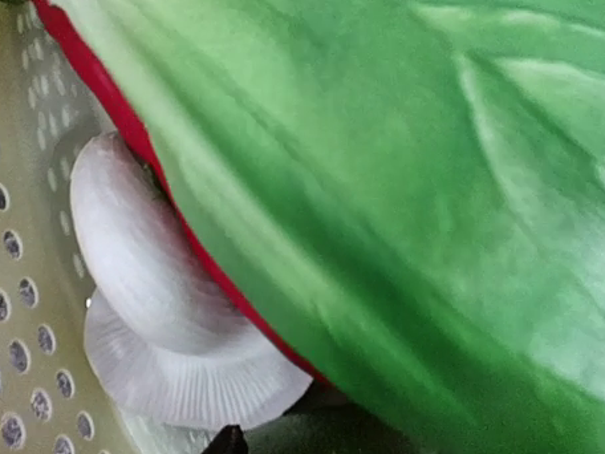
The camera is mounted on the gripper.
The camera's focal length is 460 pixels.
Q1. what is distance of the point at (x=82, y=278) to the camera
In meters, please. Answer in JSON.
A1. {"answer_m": 0.142}

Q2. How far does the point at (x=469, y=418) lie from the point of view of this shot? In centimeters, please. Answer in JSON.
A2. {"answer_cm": 5.3}

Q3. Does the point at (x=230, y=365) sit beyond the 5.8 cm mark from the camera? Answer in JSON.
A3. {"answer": true}

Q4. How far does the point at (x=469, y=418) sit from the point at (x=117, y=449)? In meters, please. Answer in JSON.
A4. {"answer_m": 0.131}

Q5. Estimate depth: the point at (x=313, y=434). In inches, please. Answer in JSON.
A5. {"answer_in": 3.8}

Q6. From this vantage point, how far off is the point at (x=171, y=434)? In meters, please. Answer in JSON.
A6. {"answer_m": 0.149}

